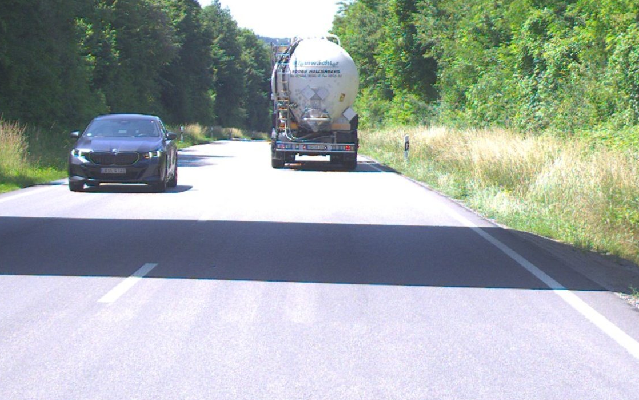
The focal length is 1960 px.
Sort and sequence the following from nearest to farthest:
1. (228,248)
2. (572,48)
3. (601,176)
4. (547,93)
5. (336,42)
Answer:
1. (228,248)
2. (601,176)
3. (336,42)
4. (572,48)
5. (547,93)

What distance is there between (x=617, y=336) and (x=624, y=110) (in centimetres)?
3776

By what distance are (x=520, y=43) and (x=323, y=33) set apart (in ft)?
54.5

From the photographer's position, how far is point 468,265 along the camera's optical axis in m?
19.6

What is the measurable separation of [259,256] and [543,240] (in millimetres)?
4944

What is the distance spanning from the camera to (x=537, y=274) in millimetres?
18827

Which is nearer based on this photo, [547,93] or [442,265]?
[442,265]

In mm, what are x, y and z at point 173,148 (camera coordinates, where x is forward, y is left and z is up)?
(39567, 2942, 1029)

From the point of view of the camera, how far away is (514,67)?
73.3m

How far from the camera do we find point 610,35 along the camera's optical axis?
187 feet

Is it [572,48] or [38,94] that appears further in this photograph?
[38,94]

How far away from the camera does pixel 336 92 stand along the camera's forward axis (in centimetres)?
5487

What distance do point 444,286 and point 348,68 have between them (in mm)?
37989

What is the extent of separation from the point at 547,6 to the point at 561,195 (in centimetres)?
3426

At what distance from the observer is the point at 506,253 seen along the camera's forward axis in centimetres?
2144

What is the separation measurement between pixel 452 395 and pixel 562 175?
70.4 ft

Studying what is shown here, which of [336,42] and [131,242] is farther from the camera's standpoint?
[336,42]

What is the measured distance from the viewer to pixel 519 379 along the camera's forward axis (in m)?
11.3

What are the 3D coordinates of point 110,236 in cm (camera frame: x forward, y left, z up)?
(2398, 255, -44)

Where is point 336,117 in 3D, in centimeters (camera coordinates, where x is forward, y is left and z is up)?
(5465, -47, 228)

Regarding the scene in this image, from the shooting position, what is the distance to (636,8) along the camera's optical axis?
52886 mm

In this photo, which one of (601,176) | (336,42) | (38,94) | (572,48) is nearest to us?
(601,176)

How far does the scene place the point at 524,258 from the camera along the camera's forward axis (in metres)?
20.8
